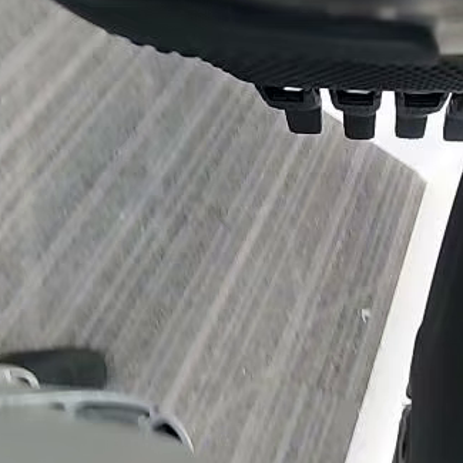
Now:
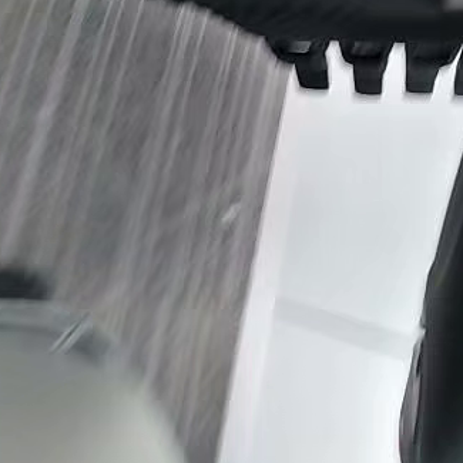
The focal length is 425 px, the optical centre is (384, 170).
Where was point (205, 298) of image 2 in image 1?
[337, 387]
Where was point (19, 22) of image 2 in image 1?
[259, 144]
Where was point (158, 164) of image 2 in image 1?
[323, 262]
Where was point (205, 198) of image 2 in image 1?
[349, 297]
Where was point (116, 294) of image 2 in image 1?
[277, 368]
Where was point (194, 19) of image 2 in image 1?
[362, 155]
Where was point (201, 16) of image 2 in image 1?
[366, 153]
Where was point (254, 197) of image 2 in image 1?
[382, 302]
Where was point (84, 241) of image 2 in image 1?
[266, 317]
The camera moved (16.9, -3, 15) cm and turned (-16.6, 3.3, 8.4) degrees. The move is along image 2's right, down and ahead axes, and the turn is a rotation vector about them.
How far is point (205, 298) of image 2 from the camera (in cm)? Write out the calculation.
Same point in image 1: (337, 387)
Lens distortion: small
Without the rotation = (337, 387) rotated by (16.6, -3.3, -8.4) degrees = (339, 255)
Parallax in x = 339 − 205 = 134 px
Pixels from centre = 339 − 384 = -45 px
Depth = (focal length × move right − pixels from centre × move ahead) ÷ parallax = (425 × 16.9 − (-45) × 15) ÷ 134 = (7182.5 − (-675)) ÷ 134 = 7857.5 ÷ 134 = 58.6 cm
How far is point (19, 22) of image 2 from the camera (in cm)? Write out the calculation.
Same point in image 1: (259, 144)
Lens distortion: small
Without the rotation = (259, 144) rotated by (16.6, -3.3, -8.4) degrees = (212, 36)
Parallax in x = 212 − 19 = 193 px
Pixels from centre = 212 − 384 = -172 px
Depth = (focal length × move right − pixels from centre × move ahead) ÷ parallax = (425 × 16.9 − (-172) × 15) ÷ 193 = (7182.5 − (-2580)) ÷ 193 = 9762.5 ÷ 193 = 50.6 cm
